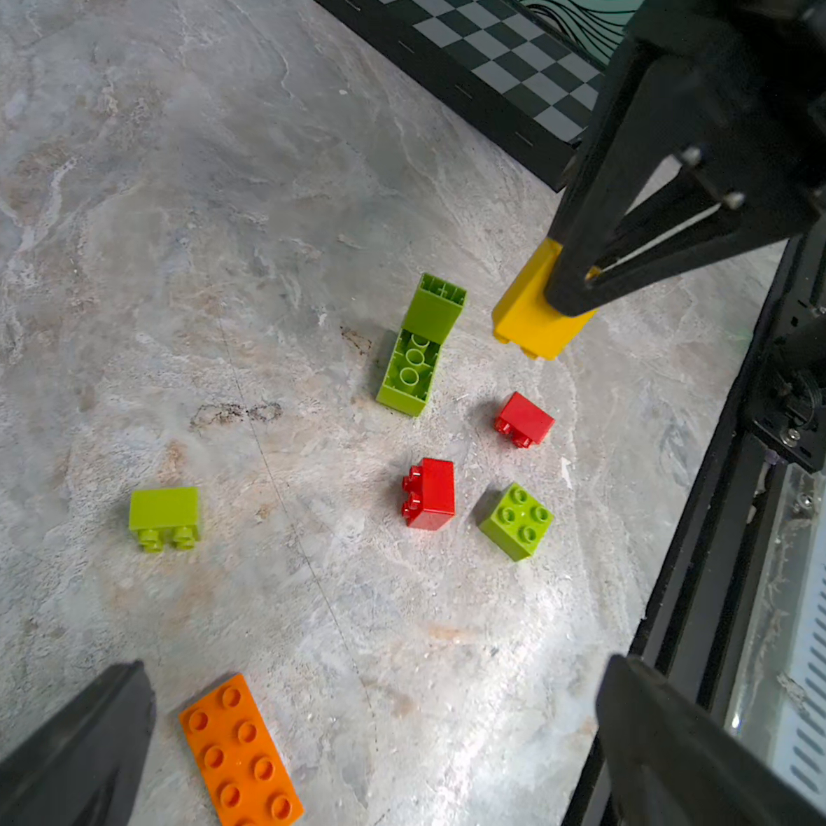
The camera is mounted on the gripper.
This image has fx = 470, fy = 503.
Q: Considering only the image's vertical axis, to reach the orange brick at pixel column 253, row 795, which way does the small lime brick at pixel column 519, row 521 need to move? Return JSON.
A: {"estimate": "down"}
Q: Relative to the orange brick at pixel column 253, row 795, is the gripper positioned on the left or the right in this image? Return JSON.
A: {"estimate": "right"}
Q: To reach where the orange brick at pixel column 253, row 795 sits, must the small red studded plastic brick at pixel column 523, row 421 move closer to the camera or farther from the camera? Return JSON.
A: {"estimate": "closer"}
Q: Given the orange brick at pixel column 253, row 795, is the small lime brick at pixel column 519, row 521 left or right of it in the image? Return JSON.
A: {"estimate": "right"}
